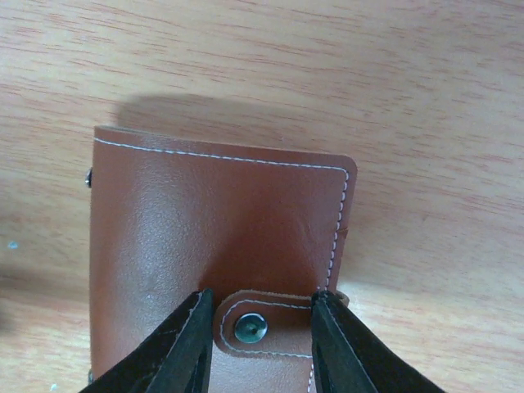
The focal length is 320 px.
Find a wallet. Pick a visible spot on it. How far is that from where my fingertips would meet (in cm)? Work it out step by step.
Where the fingertips would meet: at (261, 308), depth ≈ 9.5 cm
Wallet: at (244, 223), depth ≈ 8.8 cm
Ahead = object depth − fingertip depth = 8.8 − 9.5 = -0.7 cm
Right of the fingertips ≈ -0.5 cm
Down from the fingertips ≈ -2.6 cm
Straight-line distance = √(ahead² + right² + down²) = √((-0.7)² + (-0.5)² + (-2.6)²) = 2.7 cm
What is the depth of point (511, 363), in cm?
11.5
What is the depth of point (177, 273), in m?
0.091
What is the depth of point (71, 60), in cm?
9.7
